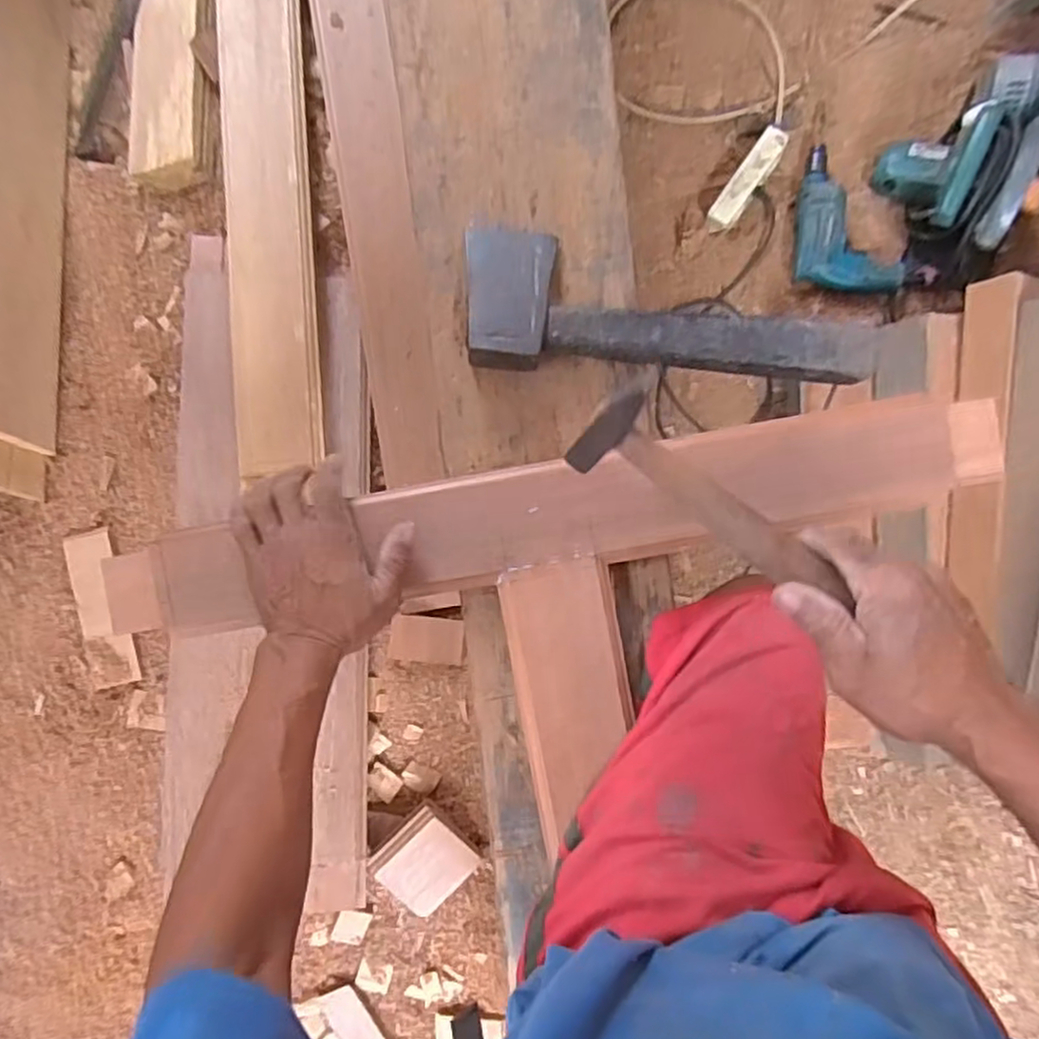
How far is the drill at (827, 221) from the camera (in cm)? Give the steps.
Opposite edges: (810, 151), (932, 285)
Real span: about 29.6 cm
Span in pixels = sqrt((932 - 810)^2 + (285 - 151)^2) = 181 px
Focal length: about 710 px
Distance = focal length * real span / span in pixels = 710 * 29.6 / 181 = 116.1 cm
